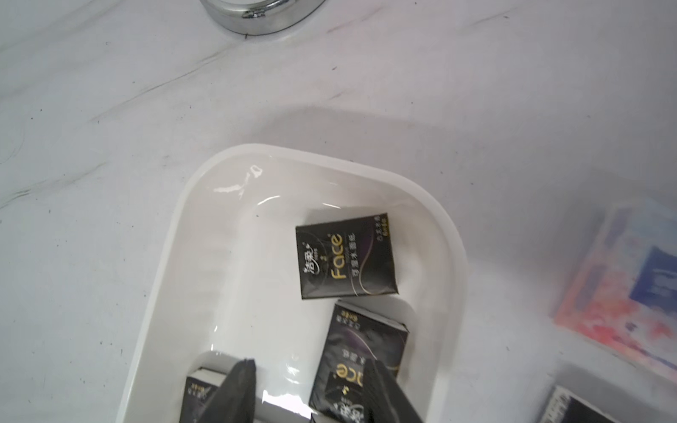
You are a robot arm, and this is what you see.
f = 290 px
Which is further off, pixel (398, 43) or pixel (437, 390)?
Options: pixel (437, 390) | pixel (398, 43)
pixel (398, 43)
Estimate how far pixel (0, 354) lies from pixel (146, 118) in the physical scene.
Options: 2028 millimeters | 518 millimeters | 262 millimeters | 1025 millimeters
262 millimeters
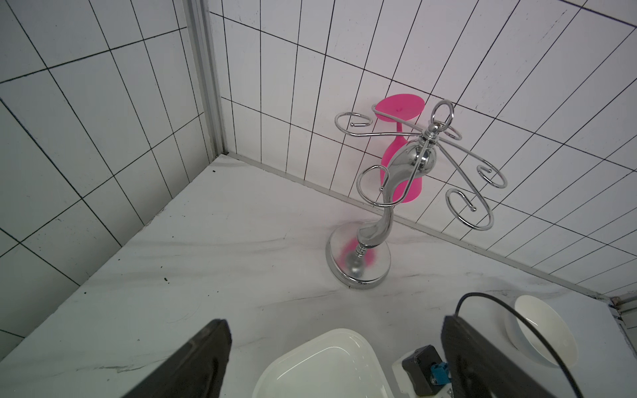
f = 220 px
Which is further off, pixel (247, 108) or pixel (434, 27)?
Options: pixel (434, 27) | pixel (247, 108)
pixel (247, 108)
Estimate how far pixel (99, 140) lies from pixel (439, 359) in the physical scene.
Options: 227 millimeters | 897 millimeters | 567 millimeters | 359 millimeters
567 millimeters
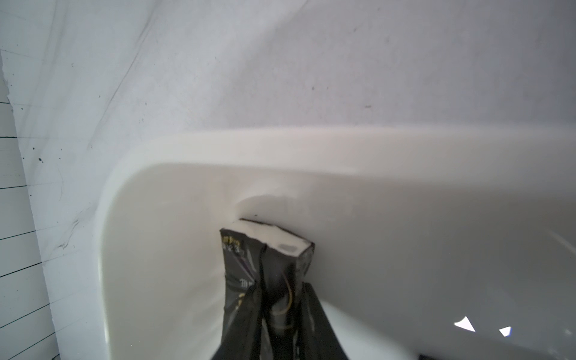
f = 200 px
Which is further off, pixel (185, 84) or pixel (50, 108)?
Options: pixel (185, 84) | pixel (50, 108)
pixel (50, 108)
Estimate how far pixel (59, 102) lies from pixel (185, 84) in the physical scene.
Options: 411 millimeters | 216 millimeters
216 millimeters
